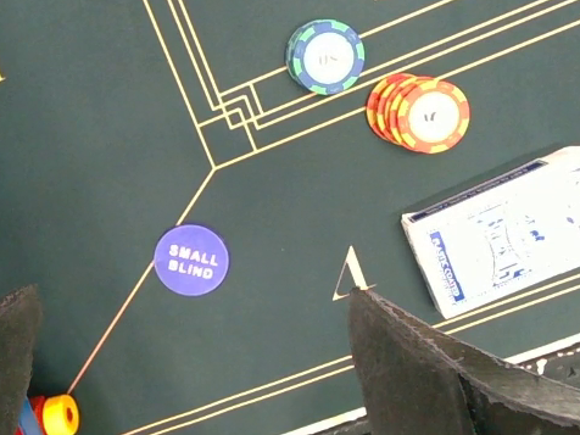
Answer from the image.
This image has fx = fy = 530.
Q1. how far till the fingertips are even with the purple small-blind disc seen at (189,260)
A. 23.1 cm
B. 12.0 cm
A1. B.

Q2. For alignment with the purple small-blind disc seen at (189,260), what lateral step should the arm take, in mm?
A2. 12 mm left.

